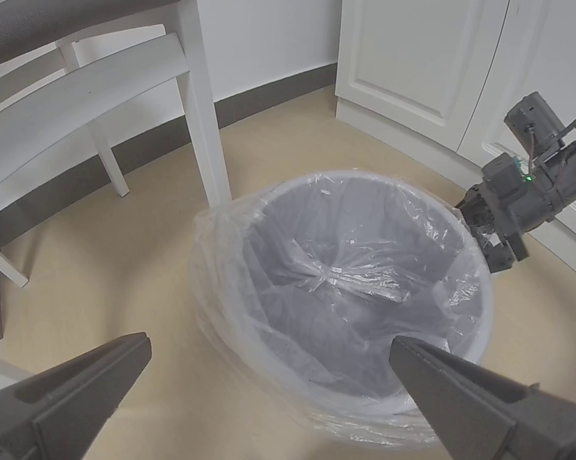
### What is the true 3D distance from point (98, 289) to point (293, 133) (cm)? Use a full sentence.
The straight-line distance between point (98, 289) and point (293, 133) is 66.0 cm.

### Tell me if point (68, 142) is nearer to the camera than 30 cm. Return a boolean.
False

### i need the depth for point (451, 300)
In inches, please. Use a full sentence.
Seen from the camera, point (451, 300) lies at a depth of 8.5 in.

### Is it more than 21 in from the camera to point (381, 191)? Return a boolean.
False

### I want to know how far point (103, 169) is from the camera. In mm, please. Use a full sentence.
In camera coordinates, point (103, 169) has a depth of 596 mm.

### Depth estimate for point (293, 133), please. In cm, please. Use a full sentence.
The depth of point (293, 133) is 78.1 cm.

